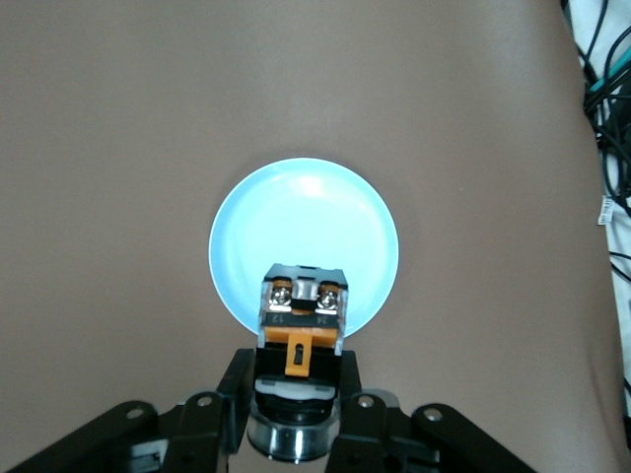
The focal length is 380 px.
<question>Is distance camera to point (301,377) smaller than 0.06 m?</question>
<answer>nope</answer>
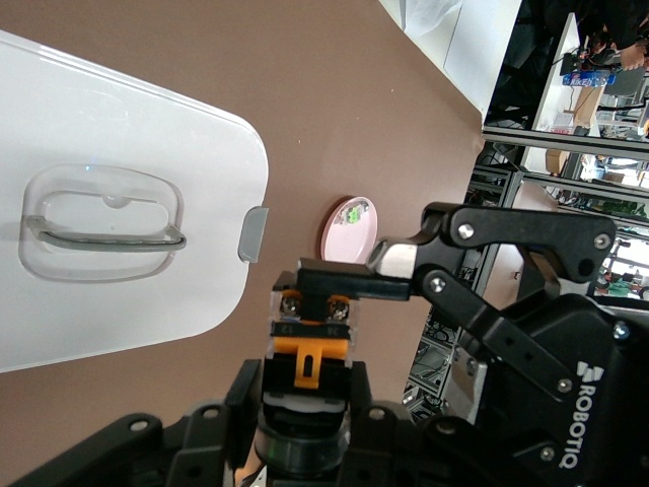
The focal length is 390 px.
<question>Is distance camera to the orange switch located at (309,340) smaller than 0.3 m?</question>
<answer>yep</answer>
